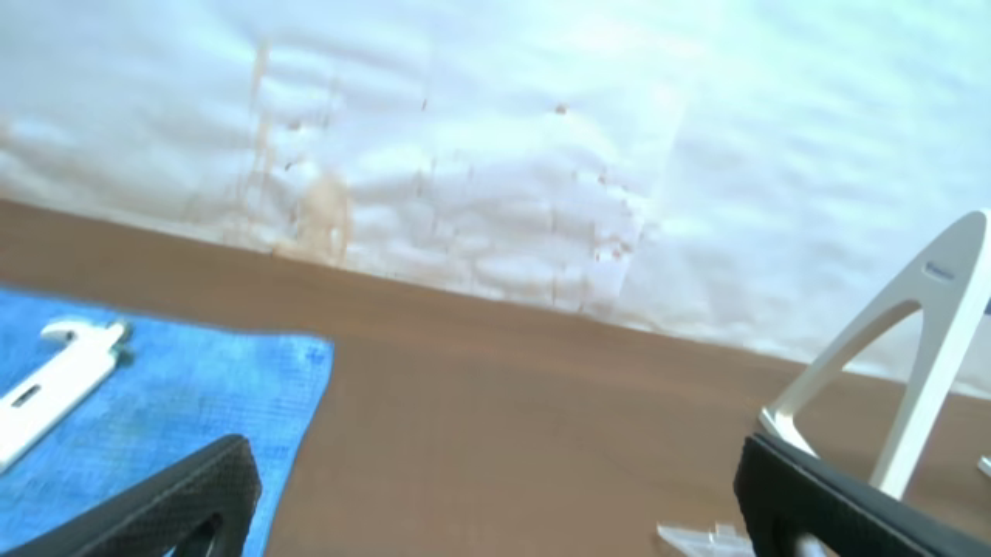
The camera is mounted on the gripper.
end effector lateral offset to the cloth at x=185, y=410	Left by 233 millimeters
the cloth at x=185, y=410 offset from the fingertips along pointing direction	199 millimeters
gripper approach offset of the pipette at x=45, y=393	172 millimeters
the pipette at x=45, y=393 lateral offset from jaws	Left by 304 millimeters
